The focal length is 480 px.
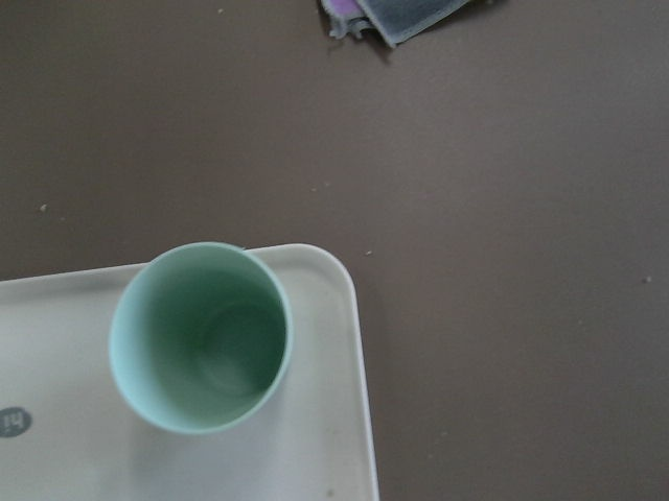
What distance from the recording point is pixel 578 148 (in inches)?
11.96

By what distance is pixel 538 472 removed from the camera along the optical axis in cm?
25.8

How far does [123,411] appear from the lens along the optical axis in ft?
0.893

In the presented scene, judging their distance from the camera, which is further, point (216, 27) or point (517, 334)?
point (216, 27)

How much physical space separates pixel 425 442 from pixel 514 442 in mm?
48

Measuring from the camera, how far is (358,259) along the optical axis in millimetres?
291

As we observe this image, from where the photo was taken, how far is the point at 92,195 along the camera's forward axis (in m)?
0.307

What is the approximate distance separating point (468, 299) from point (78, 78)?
295 millimetres

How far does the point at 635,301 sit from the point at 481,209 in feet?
0.333

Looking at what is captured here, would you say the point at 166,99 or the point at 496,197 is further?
the point at 166,99

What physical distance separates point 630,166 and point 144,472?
338 millimetres

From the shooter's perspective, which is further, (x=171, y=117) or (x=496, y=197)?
(x=171, y=117)

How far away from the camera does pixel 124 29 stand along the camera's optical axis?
1.105ft

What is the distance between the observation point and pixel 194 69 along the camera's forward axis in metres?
0.327

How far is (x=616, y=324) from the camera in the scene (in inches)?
10.88

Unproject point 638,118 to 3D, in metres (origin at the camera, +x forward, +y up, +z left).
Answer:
(0.308, 0.084, -0.193)

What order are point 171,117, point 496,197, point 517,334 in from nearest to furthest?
point 517,334 < point 496,197 < point 171,117

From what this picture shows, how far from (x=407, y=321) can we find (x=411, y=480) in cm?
8.5

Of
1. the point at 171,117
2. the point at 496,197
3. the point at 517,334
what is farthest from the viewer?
the point at 171,117

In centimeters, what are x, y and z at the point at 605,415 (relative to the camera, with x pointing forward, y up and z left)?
(26.4, -9.2, -14.8)

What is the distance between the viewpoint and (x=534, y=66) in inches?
12.58

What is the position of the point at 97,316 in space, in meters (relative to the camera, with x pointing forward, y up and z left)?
(0.286, -0.040, 0.141)

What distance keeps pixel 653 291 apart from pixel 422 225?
138 mm
